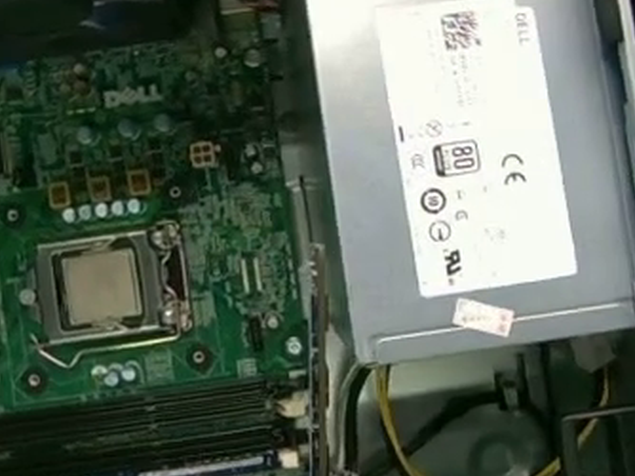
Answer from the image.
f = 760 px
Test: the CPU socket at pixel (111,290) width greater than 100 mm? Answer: no
